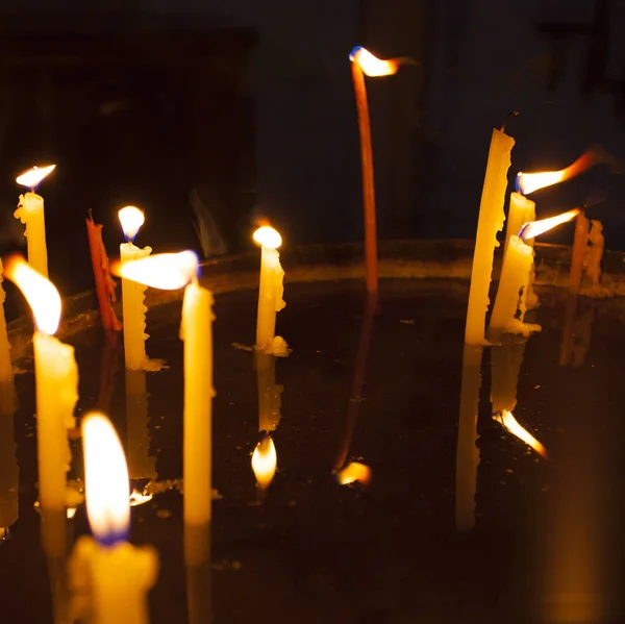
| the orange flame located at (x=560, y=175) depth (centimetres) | 69.5 |
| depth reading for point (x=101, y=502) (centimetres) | 40.4 |
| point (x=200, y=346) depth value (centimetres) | 48.8 |
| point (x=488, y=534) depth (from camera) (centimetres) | 51.7 |
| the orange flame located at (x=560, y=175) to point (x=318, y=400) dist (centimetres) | 17.2 |
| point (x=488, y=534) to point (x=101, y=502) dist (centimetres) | 16.7 |
